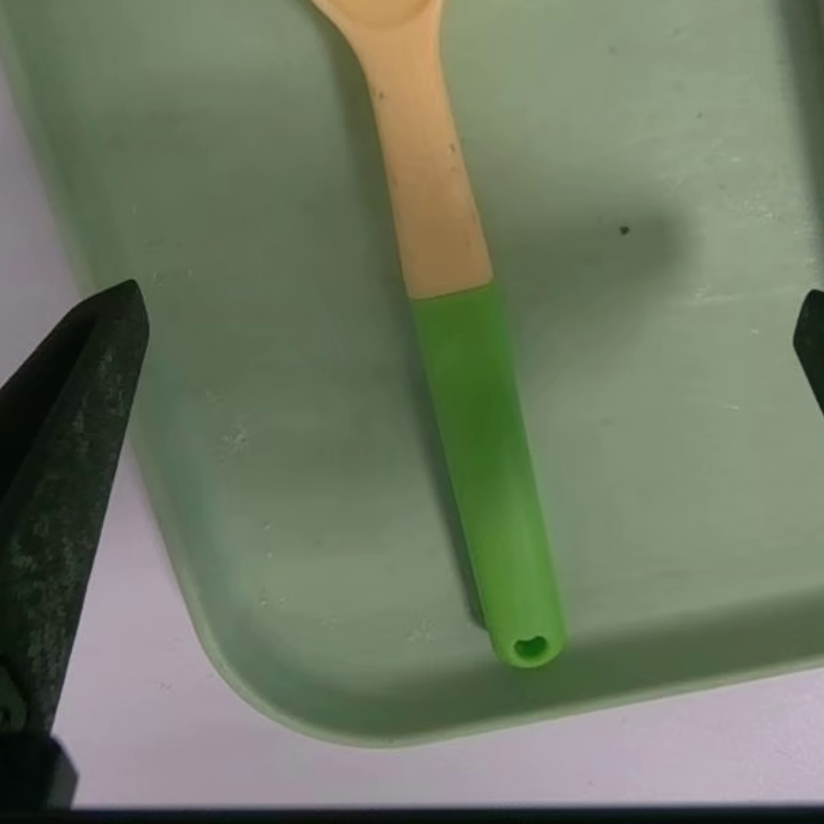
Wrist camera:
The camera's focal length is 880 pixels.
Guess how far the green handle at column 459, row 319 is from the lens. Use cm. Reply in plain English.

The camera sees the green handle at column 459, row 319 at a depth of 14.0 centimeters.

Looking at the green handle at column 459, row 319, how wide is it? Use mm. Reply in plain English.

The green handle at column 459, row 319 is roughly 14 millimeters across.

